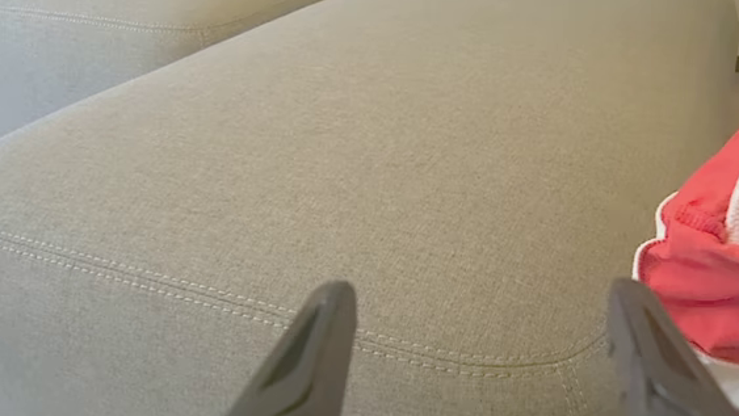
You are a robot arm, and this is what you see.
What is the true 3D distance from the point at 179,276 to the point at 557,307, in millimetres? 219 mm or so.
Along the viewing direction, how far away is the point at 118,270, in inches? That's 16.5 in.
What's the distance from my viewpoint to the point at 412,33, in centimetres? About 67.4 cm from the camera.
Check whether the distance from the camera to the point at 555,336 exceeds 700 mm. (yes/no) no
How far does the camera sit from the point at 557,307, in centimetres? Close to 34.0 cm.
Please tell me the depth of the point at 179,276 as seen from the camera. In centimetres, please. Its depth is about 40.1 cm.
